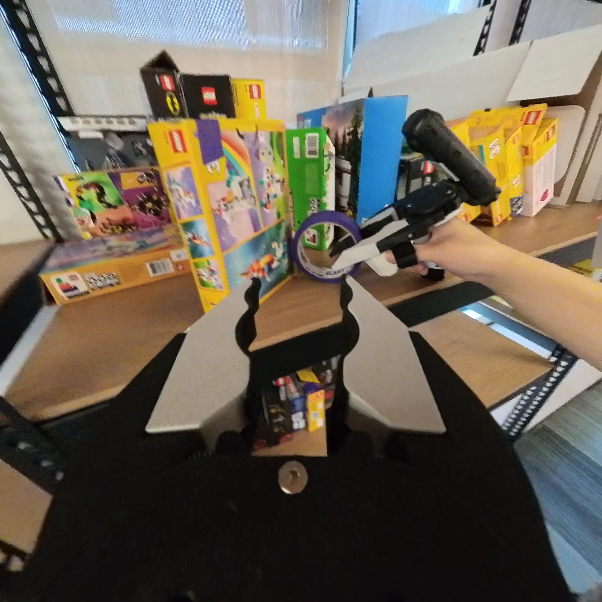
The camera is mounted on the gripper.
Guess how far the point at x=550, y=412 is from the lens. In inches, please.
51.8 inches
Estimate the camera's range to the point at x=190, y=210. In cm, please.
22.8 centimetres
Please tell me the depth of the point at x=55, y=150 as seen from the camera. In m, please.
0.548 metres
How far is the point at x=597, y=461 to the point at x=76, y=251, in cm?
210.1 centimetres
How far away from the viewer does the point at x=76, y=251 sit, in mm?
370 millimetres
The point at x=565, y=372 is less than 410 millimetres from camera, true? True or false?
false
